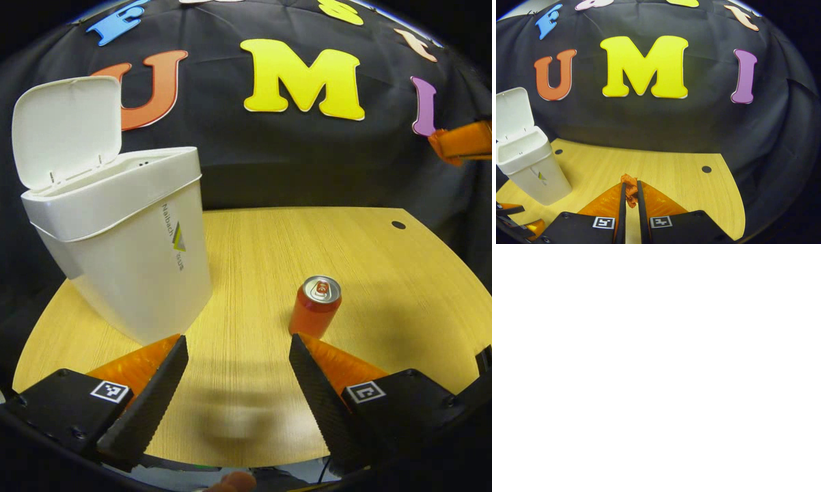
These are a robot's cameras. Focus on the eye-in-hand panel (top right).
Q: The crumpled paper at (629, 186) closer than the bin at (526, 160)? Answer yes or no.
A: yes
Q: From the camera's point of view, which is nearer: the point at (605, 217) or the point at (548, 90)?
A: the point at (605, 217)
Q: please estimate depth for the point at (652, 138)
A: 612 mm
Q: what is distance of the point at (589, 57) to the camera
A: 429 mm
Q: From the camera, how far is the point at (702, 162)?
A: 608 mm
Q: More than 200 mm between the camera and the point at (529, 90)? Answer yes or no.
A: yes
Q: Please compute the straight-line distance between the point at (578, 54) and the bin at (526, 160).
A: 530 mm
